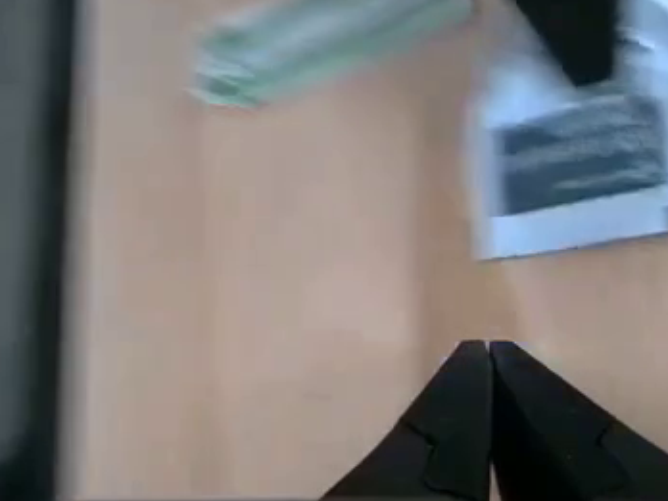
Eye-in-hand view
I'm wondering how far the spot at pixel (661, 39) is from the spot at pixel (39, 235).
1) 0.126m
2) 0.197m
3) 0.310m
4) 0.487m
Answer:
2
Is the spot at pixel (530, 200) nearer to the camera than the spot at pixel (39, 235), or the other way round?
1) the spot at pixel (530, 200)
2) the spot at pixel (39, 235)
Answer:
1
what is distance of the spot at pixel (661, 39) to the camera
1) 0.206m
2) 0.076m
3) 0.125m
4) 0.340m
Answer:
3
